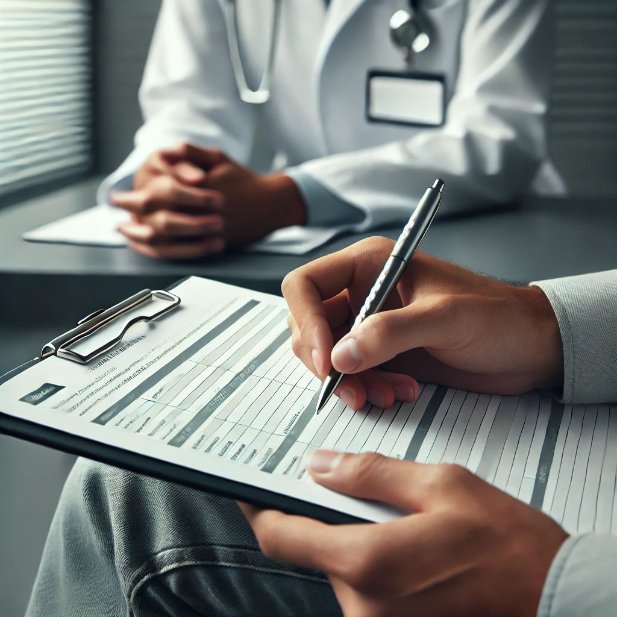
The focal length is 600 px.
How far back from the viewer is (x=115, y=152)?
148 cm

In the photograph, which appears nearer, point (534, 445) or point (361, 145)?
point (534, 445)

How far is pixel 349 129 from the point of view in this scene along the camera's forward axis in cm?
104

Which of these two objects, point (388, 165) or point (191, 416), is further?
point (388, 165)

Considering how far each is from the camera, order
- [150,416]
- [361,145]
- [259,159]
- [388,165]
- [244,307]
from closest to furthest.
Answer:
[150,416] < [244,307] < [388,165] < [361,145] < [259,159]

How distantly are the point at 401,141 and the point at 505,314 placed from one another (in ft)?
2.03

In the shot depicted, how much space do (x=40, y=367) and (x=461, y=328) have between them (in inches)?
9.9

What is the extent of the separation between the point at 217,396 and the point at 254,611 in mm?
136

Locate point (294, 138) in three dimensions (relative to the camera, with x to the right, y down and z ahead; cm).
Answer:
(-3, -31, 112)

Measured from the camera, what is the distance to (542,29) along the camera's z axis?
0.94 m

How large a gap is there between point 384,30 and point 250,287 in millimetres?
542

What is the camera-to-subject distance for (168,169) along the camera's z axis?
0.79 metres

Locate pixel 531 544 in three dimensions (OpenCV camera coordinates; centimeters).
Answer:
(10, 10, 26)

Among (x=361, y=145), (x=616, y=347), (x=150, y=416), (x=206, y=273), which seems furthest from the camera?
(x=361, y=145)

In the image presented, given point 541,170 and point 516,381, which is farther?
point 541,170

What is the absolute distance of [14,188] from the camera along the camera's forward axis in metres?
1.22

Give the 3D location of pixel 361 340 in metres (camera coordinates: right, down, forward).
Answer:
(0.03, 0.02, 0.32)

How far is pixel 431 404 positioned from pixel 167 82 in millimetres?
876

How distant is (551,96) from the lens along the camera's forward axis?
1.28 meters

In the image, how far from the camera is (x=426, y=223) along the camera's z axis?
38 centimetres

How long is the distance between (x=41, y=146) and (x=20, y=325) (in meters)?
0.71

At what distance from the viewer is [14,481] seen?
90cm

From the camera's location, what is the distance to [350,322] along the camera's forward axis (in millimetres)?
449
